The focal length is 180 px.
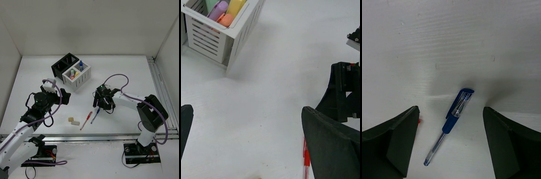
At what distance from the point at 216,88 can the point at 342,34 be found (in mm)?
406

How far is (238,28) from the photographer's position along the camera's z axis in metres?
0.268

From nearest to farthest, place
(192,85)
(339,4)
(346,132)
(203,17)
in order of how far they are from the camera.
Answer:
(346,132) < (203,17) < (192,85) < (339,4)

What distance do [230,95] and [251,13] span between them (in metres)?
0.159

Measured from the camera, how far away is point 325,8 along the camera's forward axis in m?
0.568

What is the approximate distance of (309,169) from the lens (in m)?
0.351

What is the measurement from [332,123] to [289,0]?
0.509m

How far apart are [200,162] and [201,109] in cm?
9.3

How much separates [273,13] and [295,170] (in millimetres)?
386

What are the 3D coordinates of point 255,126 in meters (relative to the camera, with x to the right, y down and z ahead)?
(-0.029, 0.071, 0.348)

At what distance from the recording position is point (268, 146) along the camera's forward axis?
0.341 meters

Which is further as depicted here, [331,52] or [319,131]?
[331,52]

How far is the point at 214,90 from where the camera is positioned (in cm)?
34.9

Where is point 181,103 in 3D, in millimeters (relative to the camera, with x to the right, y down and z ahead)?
(-164, 26, 318)

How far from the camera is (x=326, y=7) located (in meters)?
0.573

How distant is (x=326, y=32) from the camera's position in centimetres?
52.3

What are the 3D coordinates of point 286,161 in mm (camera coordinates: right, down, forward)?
(29, 135, 341)

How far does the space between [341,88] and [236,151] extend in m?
0.208

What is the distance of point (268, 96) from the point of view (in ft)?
1.259

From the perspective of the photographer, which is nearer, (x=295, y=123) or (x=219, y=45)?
(x=219, y=45)

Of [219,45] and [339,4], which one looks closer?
[219,45]

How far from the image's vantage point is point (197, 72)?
1.151ft

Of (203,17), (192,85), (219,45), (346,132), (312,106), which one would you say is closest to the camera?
(346,132)
